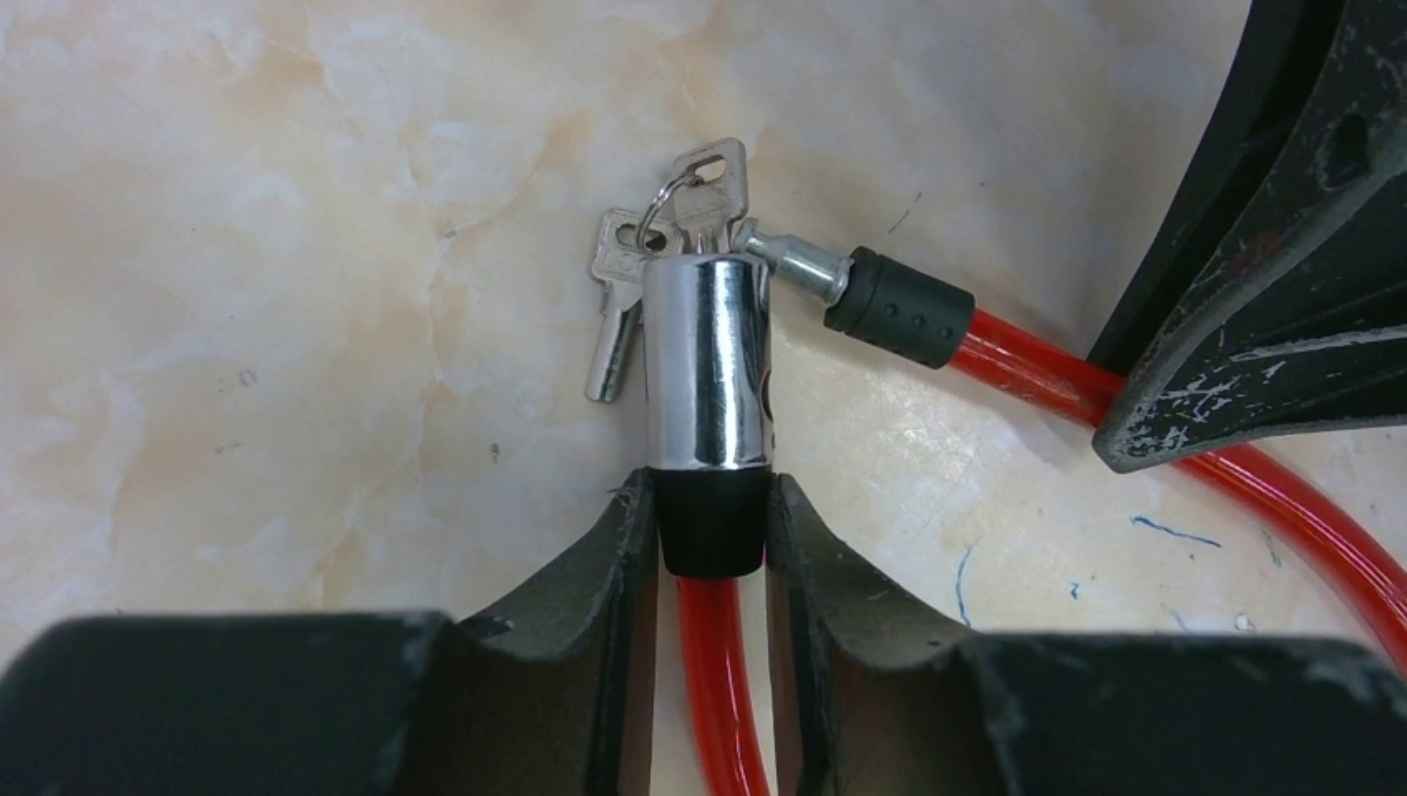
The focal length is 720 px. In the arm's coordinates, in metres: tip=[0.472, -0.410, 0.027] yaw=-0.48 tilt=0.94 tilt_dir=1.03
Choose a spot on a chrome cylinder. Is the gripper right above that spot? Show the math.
Chrome cylinder: pixel (705, 289)
Where the gripper would land: (715, 491)
Offset right in the picture ≈ -0.004 m
Offset up in the picture ≈ 0.038 m
Picture right, in the arm's axes = (cos(yaw), sin(yaw)) = (cos(-0.48), sin(-0.48)) = (0.887, -0.462)
Picture up, in the arm's axes = (-sin(yaw), cos(yaw)) = (0.462, 0.887)
Move = offset right × picture right + offset up × picture up = -0.004 × (0.887, -0.462) + 0.038 × (0.462, 0.887) = (0.014, 0.036) m
Target = tip + move = (0.472, -0.410) + (0.014, 0.036) = (0.486, -0.374) m
Length of the move = √(0.014² + 0.036²) = 0.039 m
Lined up (within 0.02 m)? 0.039 ≥ 0.02, so no
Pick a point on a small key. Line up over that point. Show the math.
Small key: pixel (618, 266)
Where the gripper would land: (715, 491)
Offset right in the picture ≈ -0.020 m
Offset up in the picture ≈ 0.047 m
Picture right, in the arm's axes = (cos(yaw), sin(yaw)) = (cos(-0.48), sin(-0.48)) = (0.887, -0.462)
Picture up, in the arm's axes = (-sin(yaw), cos(yaw)) = (0.462, 0.887)
Move = offset right × picture right + offset up × picture up = -0.020 × (0.887, -0.462) + 0.047 × (0.462, 0.887) = (0.004, 0.051) m
Target = tip + move = (0.472, -0.410) + (0.004, 0.051) = (0.476, -0.359) m
Length of the move = √(0.004² + 0.051²) = 0.051 m
Lined up before the move (within 0.02 m)? 0.051 ≥ 0.02, so no
